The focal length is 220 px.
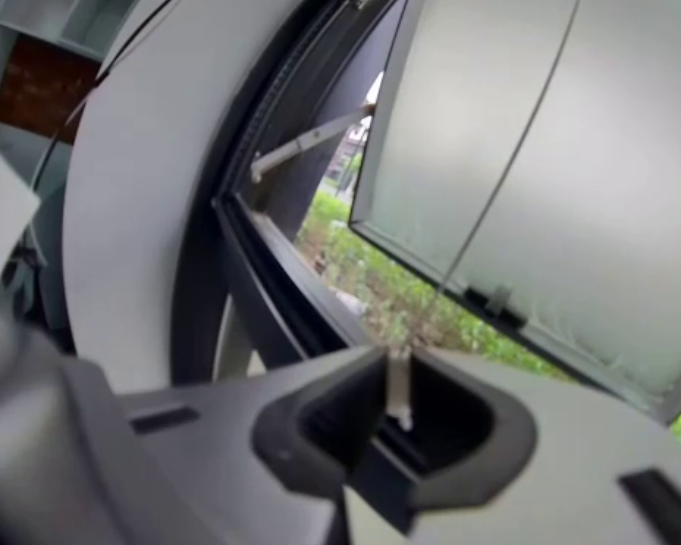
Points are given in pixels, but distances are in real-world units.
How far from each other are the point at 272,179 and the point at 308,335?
36.2 centimetres

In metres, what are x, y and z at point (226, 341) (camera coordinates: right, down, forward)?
(-0.313, 0.190, 0.599)

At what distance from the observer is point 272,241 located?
0.26 m

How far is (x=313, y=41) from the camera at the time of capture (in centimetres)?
26.4

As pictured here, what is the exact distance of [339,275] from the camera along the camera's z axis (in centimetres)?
226.6

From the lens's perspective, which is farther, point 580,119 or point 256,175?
point 256,175

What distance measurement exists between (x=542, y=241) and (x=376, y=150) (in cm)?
40.5

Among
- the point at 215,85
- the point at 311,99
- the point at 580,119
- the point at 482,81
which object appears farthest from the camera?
the point at 311,99

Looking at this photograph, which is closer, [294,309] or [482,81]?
[294,309]

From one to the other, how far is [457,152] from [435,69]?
196 millimetres

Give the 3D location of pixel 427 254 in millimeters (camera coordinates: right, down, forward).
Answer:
(180, -34, 433)

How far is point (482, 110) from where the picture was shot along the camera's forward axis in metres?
0.27

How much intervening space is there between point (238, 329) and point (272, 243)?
0.45 meters

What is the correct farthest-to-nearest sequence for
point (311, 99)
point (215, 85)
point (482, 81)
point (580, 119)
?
point (311, 99) > point (215, 85) > point (482, 81) > point (580, 119)

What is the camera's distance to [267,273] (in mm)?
230

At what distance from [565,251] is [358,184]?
45.5cm

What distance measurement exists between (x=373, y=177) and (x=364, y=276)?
1.56 meters

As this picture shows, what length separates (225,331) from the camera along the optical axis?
0.58 metres

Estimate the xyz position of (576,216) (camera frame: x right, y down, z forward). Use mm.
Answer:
(336, -71, 199)

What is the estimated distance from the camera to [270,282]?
0.22 metres

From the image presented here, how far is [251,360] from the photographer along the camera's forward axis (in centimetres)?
75.4

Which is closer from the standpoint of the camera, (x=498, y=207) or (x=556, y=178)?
(x=556, y=178)

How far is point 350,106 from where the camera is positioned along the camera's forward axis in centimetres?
41.9
